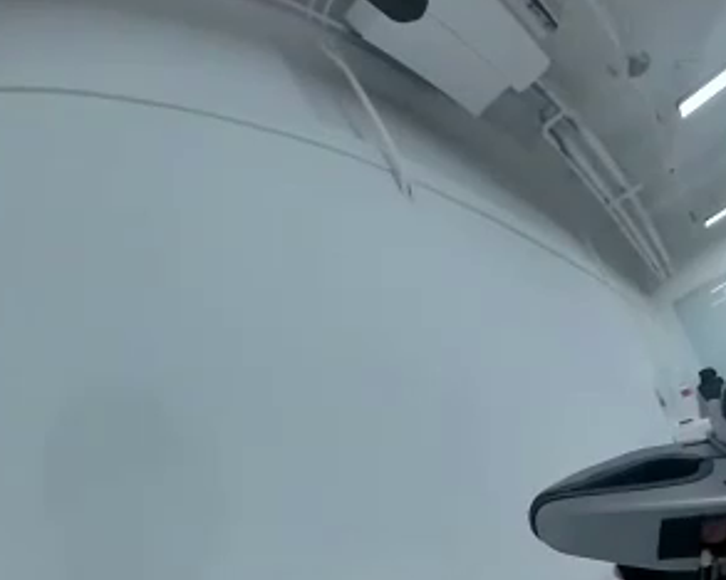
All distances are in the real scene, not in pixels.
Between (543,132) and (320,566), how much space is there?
8.934 ft

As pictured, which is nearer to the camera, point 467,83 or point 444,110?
point 467,83

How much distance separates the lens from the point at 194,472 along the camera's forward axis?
1.350ft

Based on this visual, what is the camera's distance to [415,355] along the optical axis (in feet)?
2.737

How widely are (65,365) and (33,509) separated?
190 millimetres

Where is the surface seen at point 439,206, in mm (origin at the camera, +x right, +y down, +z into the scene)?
(285, -314, 1452)

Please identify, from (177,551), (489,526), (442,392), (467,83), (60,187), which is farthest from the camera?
(467,83)

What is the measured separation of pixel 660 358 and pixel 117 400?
4.466 metres

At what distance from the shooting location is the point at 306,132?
1174 millimetres

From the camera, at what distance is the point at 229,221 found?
0.741 meters

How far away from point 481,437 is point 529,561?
0.316m

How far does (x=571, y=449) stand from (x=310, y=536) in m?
1.001

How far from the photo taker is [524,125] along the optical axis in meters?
2.868

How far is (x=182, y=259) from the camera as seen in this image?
0.617 m

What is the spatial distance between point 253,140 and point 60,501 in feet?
3.053

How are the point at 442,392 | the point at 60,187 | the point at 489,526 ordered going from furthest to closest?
the point at 442,392 → the point at 489,526 → the point at 60,187

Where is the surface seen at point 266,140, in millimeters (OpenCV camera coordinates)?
(-250, -415, 1019)

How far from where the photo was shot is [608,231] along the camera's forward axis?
4.224 m

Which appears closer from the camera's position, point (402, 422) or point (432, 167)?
point (402, 422)

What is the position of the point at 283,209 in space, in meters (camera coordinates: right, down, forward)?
(-0.176, -0.188, 0.868)

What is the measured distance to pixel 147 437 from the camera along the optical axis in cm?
40.4

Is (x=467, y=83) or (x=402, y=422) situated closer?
(x=402, y=422)

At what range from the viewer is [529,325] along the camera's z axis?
1.360 m
